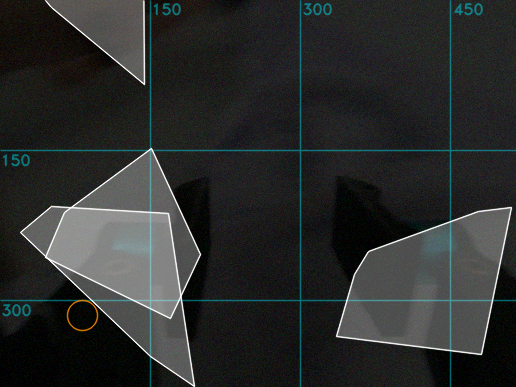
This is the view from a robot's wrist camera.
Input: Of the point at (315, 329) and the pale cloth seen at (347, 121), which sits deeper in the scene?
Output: pale cloth seen at (347, 121)
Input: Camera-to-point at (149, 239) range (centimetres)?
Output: 7.9
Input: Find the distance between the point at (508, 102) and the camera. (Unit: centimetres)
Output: 23.1
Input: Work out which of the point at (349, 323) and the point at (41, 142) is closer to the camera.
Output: point at (349, 323)
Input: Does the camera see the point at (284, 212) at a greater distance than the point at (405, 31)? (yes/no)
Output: No.
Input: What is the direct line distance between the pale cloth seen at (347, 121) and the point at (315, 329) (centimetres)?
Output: 14.7
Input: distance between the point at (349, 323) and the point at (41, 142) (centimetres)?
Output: 32.0
